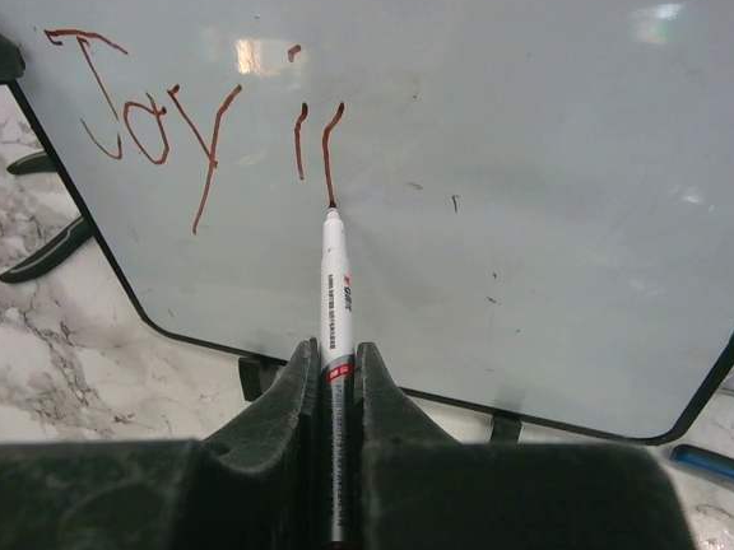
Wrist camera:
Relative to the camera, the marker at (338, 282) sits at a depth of 157 millimetres.
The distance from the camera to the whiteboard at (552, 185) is 162 millimetres.
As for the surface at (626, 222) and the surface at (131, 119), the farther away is the surface at (131, 119).
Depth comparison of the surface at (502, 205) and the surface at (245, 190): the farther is the surface at (245, 190).
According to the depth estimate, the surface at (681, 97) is 137 millimetres from the camera.
